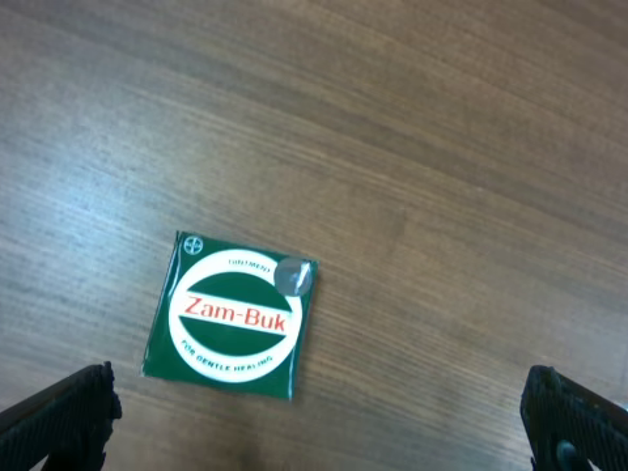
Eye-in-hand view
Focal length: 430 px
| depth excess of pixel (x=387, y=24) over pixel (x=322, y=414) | 44 millimetres |
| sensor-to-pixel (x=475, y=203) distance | 245 millimetres |
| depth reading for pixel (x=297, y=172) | 226 millimetres |
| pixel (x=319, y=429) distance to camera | 207 millimetres |
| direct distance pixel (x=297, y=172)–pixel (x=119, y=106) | 94 millimetres |
